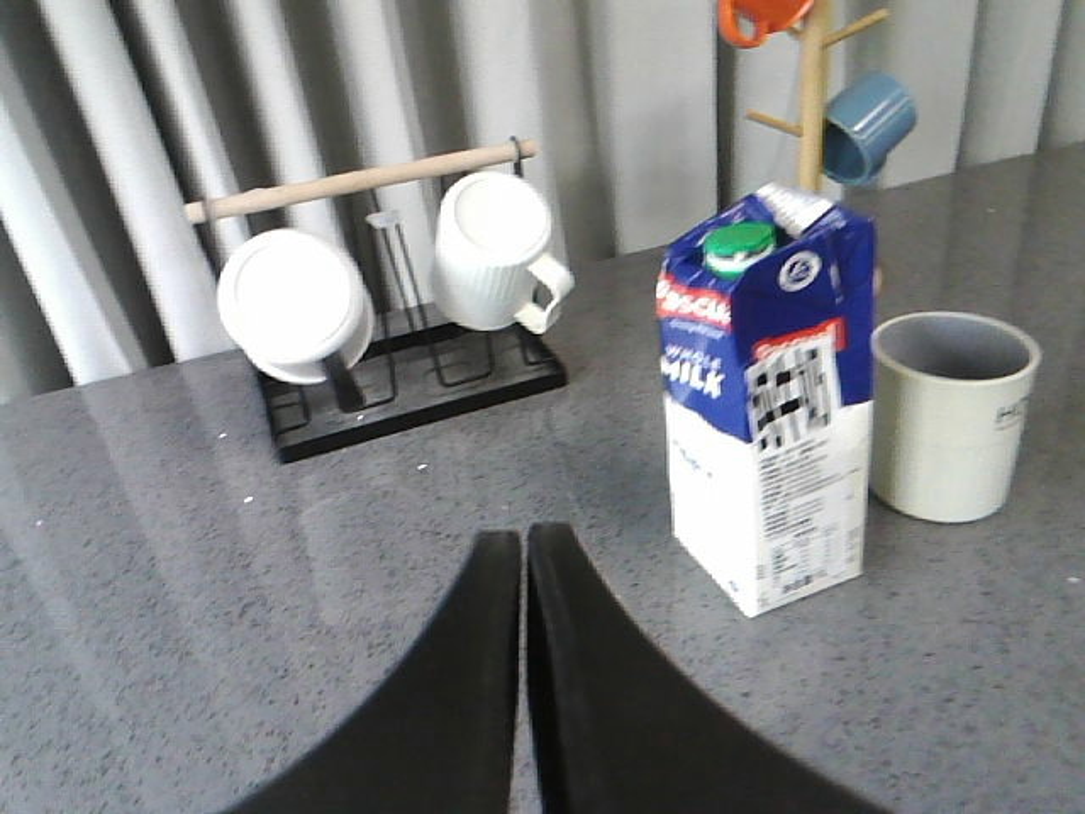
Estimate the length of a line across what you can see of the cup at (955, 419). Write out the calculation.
Real size ≈ 12.1 cm
Edges: (954, 521), (957, 313)
Size in the image = √((957 - 954)² + (521 - 313)²) = 208 px
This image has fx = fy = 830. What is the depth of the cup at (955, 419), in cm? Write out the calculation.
Distance = focal length × real size / size in the image = 830 × 12.1 / 208 = 48.3 cm
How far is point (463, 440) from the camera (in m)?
0.598
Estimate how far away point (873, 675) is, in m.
0.399
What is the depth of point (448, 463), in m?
0.576
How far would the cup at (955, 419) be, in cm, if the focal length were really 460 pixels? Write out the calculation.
Distance = focal length × real size / size in the image = 460 × 12.1 / 208 = 26.8 cm
